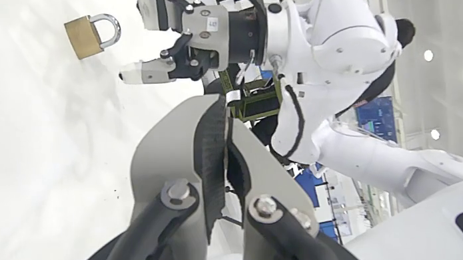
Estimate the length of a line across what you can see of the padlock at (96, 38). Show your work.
Actual span ~ 4.3 cm
Edges: (88, 15), (101, 52)
Span in pixels = sqrt((101 - 88)**2 + (52 - 15)**2) = 39 px
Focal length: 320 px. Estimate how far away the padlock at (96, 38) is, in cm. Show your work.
Distance from the camera = focal length * actual span / span in pixels = 320 * 4.3 / 39 = 35.3 cm
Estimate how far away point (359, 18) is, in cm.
32.8
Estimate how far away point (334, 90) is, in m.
0.383
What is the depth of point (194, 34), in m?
0.334
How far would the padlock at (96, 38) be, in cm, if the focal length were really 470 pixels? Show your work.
Distance from the camera = focal length * actual span / span in pixels = 470 * 4.3 / 39 = 51.8 cm
